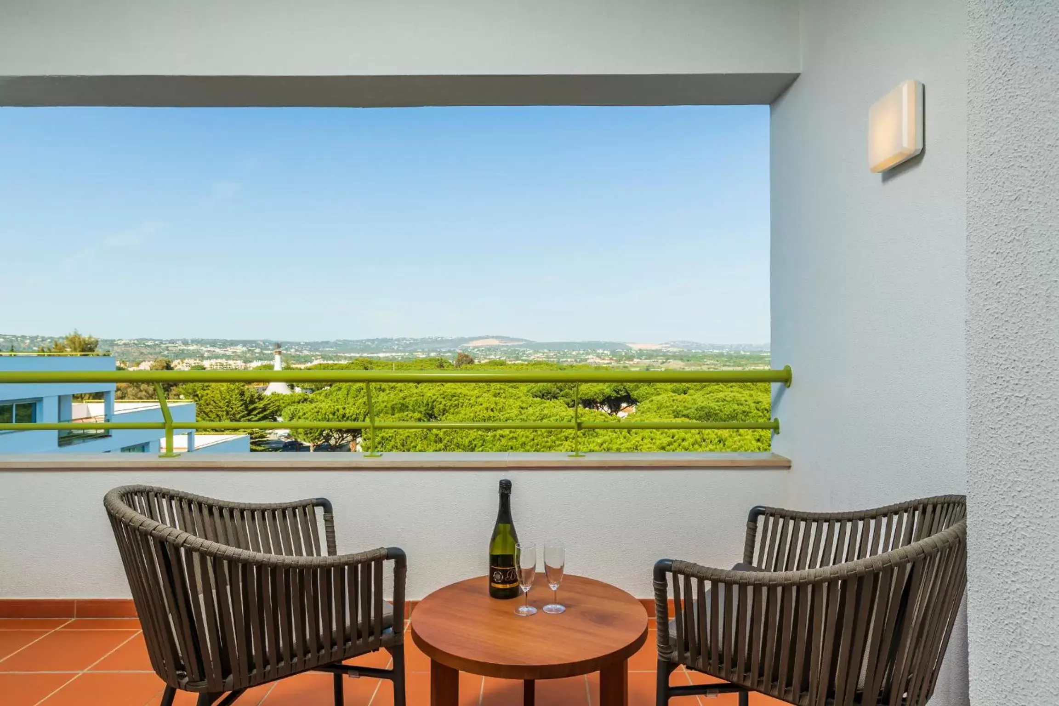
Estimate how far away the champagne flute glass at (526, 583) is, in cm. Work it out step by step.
Endpoints: (525, 545), (526, 616)
Physical span ≈ 19.3 cm
Apparent span = √((526 − 525)² + (616 − 545)²) = 71 px
Focal length ≈ 600 px
Depth = focal length × physical span ÷ apparent span = 600 × 19.3 ÷ 71 = 163.1 cm
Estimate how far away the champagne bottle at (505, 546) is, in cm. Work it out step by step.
Endpoints: (504, 479), (504, 599)
Physical span ≈ 36.0 cm
Apparent span = 599 − 479 = 120 px
Depth = focal length × physical span ÷ apparent span = 600 × 36.0 ÷ 120 = 180.0 cm
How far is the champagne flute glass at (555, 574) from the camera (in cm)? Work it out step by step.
Endpoints: (554, 543), (553, 613)
Physical span ≈ 19.6 cm
Apparent span = √((554 − 553)² + (613 − 543)²) = 70 px
Depth = focal length × physical span ÷ apparent span = 600 × 19.6 ÷ 70 = 168.0 cm
